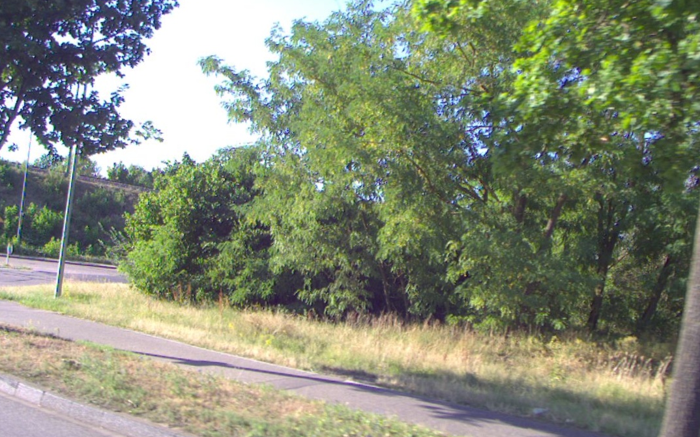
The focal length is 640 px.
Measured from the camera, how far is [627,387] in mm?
10982

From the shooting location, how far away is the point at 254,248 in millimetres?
20667

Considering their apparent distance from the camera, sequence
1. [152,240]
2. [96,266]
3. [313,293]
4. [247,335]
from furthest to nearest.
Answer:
1. [96,266]
2. [152,240]
3. [313,293]
4. [247,335]

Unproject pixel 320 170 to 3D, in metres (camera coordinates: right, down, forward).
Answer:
(-0.80, -1.20, 17.42)

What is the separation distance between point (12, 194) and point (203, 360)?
45.4m

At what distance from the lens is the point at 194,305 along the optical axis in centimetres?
2061

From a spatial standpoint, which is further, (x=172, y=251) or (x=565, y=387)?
(x=172, y=251)

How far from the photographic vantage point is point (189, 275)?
21.6 metres

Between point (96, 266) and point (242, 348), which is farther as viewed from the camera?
point (96, 266)

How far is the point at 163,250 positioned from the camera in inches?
825

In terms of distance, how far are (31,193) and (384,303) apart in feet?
127

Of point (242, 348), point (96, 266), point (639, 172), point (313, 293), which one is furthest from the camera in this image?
point (96, 266)

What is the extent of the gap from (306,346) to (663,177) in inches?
300

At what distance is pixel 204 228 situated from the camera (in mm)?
21267

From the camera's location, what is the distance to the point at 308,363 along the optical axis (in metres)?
10.9

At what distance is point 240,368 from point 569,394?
5250 millimetres

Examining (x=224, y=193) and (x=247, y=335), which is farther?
(x=224, y=193)

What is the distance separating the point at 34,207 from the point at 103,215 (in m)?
5.07

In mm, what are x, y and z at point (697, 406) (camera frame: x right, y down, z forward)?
(2600, 1366, 4836)

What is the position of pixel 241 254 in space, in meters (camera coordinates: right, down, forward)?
(-3.47, 1.12, 20.40)

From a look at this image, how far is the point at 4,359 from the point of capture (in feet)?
26.0

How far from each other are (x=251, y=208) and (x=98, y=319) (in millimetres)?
8572

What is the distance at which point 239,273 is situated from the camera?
65.2ft
